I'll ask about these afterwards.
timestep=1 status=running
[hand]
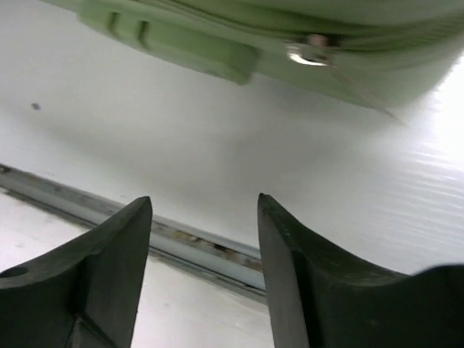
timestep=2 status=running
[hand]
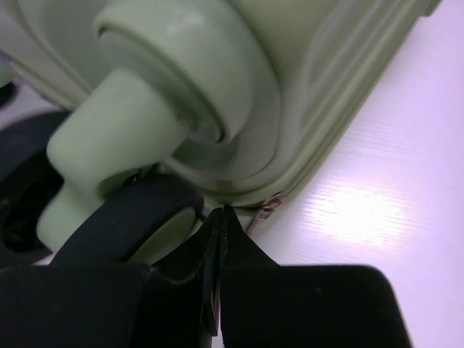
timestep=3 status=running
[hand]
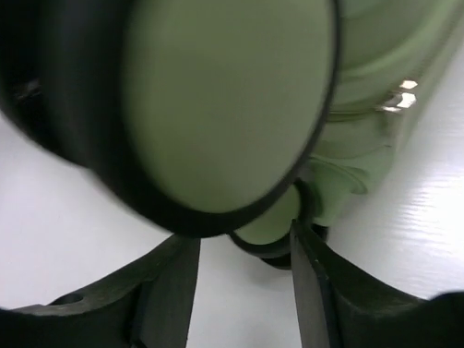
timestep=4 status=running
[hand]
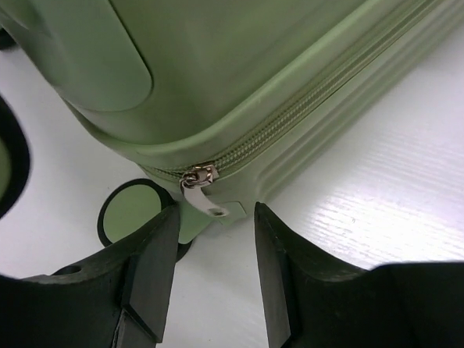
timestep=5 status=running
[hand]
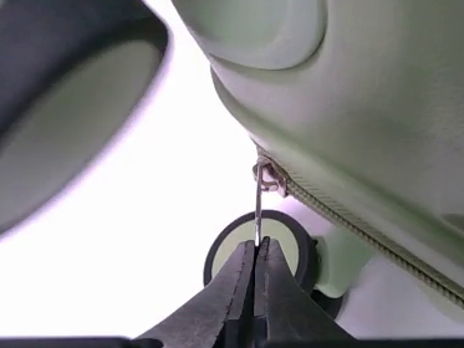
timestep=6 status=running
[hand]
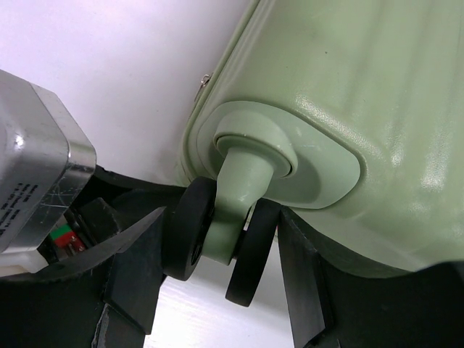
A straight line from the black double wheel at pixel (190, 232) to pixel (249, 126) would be 5.3 centimetres long.
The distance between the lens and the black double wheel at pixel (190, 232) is 11.6 centimetres.
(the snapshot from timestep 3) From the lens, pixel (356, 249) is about 22.6 centimetres away.
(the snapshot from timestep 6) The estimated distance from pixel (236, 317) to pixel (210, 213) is 21.9 centimetres.
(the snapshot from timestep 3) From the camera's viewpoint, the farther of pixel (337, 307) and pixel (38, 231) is pixel (38, 231).
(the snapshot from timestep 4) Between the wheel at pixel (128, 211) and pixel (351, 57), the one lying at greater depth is the wheel at pixel (128, 211).
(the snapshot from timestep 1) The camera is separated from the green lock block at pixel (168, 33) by 13.7 centimetres.
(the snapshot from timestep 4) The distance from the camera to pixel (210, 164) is 13.1 centimetres.
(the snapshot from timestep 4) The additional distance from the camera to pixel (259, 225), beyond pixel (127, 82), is 2.6 centimetres.
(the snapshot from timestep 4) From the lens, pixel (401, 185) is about 23.1 centimetres away.
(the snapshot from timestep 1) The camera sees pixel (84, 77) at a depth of 27.2 centimetres.
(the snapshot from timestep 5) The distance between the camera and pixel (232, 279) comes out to 10.7 centimetres.
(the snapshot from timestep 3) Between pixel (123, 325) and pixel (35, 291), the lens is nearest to pixel (123, 325).
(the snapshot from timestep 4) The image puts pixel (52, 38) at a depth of 8.0 centimetres.
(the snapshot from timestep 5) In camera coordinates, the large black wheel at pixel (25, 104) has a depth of 6.8 centimetres.
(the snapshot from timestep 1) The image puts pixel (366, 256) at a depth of 19.9 centimetres.
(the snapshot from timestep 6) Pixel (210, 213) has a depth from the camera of 12.9 centimetres.
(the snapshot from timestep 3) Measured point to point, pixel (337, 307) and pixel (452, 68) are 25.9 centimetres apart.
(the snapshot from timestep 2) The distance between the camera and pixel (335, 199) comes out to 27.6 centimetres.
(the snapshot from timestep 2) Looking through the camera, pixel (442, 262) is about 24.8 centimetres away.
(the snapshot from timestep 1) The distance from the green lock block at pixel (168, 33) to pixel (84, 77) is 16.3 centimetres.
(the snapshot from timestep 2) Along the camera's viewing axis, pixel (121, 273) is 3.1 centimetres out.
